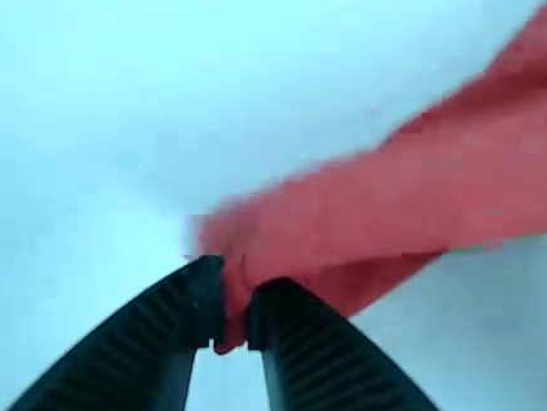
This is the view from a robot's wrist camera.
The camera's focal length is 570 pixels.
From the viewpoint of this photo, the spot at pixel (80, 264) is 0.325 meters away.
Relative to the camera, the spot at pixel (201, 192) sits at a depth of 0.312 meters.
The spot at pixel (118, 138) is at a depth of 0.320 meters.
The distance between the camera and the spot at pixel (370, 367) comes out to 0.098 meters.
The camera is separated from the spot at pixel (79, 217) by 0.325 meters.
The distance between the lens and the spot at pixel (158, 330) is 0.107 meters.
